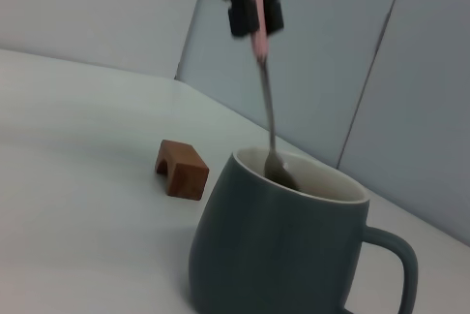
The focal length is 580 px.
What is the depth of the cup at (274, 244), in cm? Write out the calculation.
Physical size ≈ 11.4 cm
Endpoints: (192, 244), (408, 244)
Apparent size = 408 - 192 = 216 px
Depth = focal length × physical size / apparent size = 580 × 11.4 / 216 = 30.6 cm
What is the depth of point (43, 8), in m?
0.862
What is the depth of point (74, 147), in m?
0.521
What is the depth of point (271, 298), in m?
0.291
